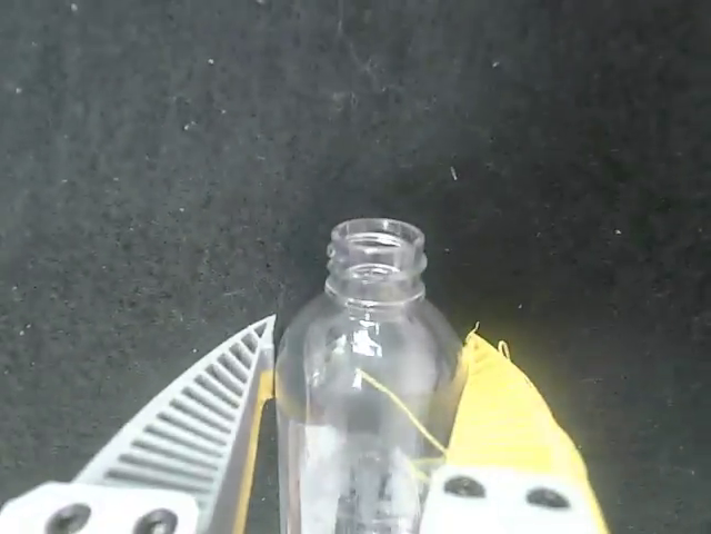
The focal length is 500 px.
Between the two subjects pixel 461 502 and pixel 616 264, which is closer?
pixel 461 502

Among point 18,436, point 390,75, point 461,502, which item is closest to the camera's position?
point 461,502

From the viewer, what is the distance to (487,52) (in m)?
0.112

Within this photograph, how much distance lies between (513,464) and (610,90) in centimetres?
8.3

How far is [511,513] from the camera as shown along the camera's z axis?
7.2cm

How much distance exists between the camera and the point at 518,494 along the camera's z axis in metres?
0.075

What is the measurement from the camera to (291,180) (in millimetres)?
125

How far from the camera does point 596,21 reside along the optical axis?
0.354 feet

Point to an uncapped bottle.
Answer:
(377, 263)

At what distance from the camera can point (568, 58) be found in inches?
4.38

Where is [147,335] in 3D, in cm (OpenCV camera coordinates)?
(-5.6, 2.1, 14.5)

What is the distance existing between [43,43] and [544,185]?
0.122 meters

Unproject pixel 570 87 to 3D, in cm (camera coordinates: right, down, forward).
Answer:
(5.1, -3.9, 11.4)

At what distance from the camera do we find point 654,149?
0.386 feet

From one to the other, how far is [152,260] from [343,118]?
6.4cm

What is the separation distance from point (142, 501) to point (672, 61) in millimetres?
132

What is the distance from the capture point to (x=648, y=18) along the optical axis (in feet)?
0.352
